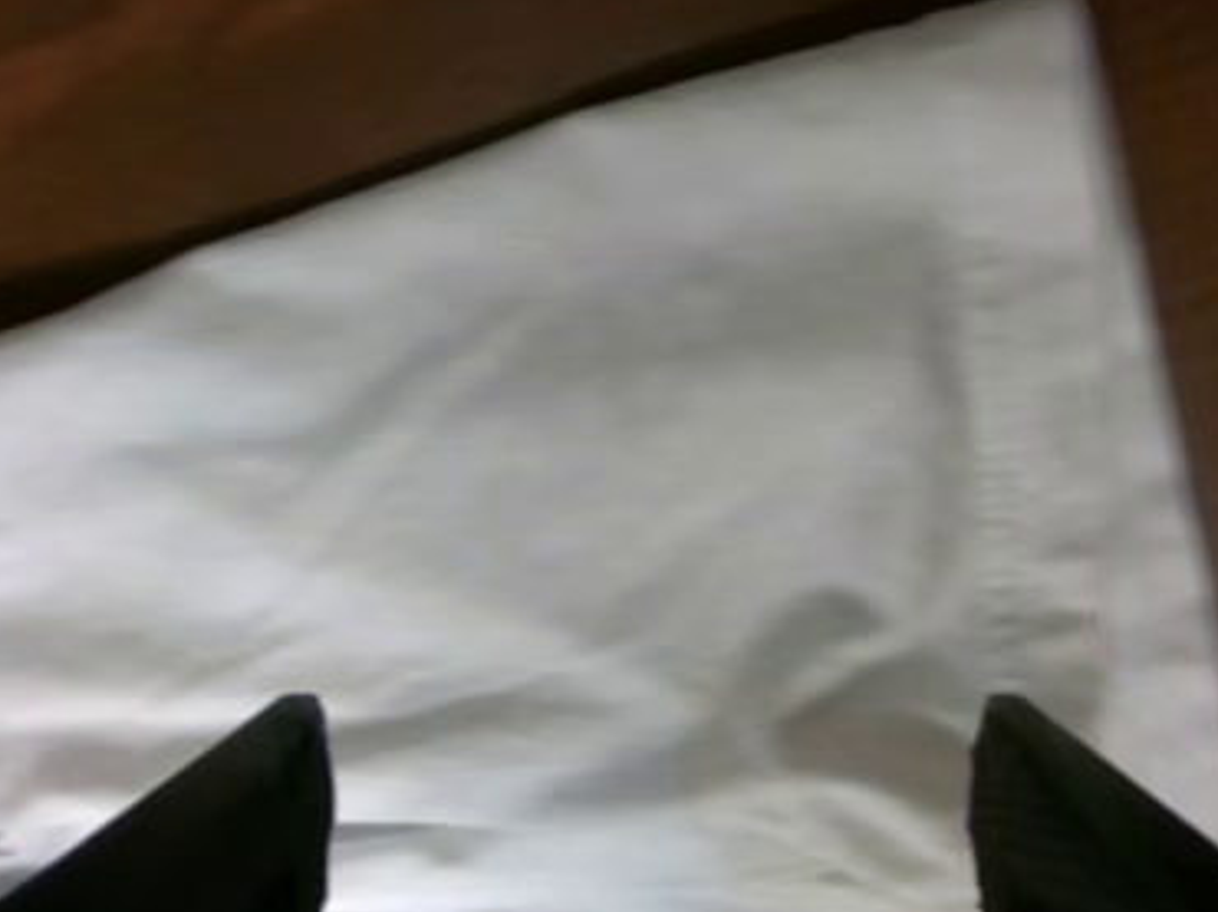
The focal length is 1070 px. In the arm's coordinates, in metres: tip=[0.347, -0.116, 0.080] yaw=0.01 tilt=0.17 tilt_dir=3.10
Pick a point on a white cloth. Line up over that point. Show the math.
White cloth: pixel (627, 456)
Spot straight below the gripper: (744, 377)
Gap right in the picture ≈ -0.020 m
Gap up in the picture ≈ -0.017 m
Picture right, in the arm's axes = (cos(yaw), sin(yaw)) = (cos(0.01), sin(0.01)) = (1.000, 0.010)
Picture up, in the arm's axes = (-sin(yaw), cos(yaw)) = (-0.010, 1.000)
Move = gap right * picture right + gap up * picture up = -0.020 * (1.000, 0.010) + (-0.017) * (-0.010, 1.000) = (-0.020, -0.017) m
Goal = tip + move = (0.347, -0.116) + (-0.020, -0.017) = (0.327, -0.133) m
Distance to move = sqrt((-0.020)^2 + (-0.017)^2) = 0.026 m
Already lined up (within 0.02 m)? 0.026 >= 0.02, so no
